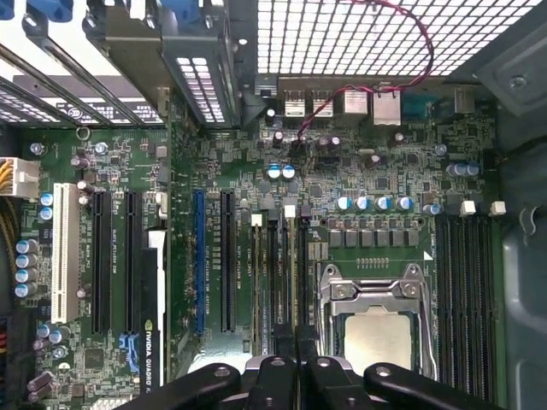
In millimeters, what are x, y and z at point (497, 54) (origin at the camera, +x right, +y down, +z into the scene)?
(112, -78, 167)

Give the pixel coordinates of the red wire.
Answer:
[431,53]

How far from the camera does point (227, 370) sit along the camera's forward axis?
106 mm

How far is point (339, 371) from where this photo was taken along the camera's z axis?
0.108m

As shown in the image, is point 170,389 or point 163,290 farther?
point 163,290

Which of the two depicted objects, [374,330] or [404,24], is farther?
[374,330]

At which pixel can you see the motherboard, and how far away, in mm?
(232,170), 226 mm

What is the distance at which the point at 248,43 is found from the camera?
15.8 cm

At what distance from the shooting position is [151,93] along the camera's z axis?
0.535 feet

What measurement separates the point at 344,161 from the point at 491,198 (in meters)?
0.106

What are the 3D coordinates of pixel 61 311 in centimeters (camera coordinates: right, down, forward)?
(-12.7, 6.1, 20.2)

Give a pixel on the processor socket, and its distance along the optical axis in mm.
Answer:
(376,333), 217 mm

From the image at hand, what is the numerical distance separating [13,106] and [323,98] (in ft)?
0.584

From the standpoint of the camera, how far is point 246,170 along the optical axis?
0.226m

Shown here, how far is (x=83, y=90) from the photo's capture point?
16.5cm

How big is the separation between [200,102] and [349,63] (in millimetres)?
82

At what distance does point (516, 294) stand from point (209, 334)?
0.206m

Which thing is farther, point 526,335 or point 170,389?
point 526,335

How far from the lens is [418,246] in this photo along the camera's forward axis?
22.8 cm

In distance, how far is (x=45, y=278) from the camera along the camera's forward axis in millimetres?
216
